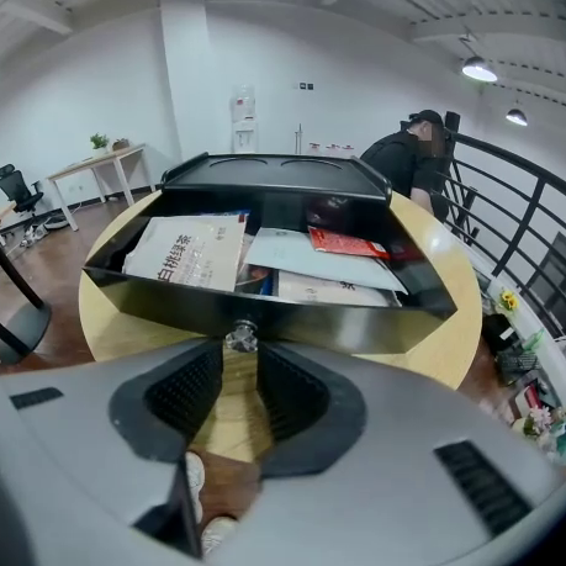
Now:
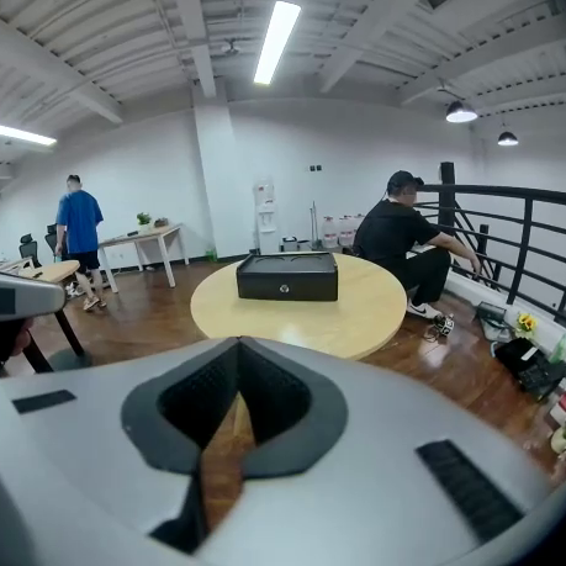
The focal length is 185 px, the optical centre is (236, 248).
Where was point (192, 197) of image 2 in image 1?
[157, 113]
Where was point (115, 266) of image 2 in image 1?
[74, 202]
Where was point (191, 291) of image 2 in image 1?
hidden
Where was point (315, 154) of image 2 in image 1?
[307, 71]
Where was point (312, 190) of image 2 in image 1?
[300, 111]
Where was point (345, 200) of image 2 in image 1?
[337, 127]
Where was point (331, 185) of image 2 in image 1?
[322, 108]
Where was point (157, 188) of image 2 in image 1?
[114, 104]
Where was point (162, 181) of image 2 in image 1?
[120, 96]
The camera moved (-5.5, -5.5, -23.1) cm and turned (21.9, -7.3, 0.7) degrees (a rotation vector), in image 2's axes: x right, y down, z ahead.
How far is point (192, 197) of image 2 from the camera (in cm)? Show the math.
In image 1: (157, 113)
Lens distortion: too large to triangulate
Depth ≈ 295.5 cm
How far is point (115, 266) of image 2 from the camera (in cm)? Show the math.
In image 1: (74, 202)
Lens distortion: too large to triangulate
Depth ≈ 321.2 cm
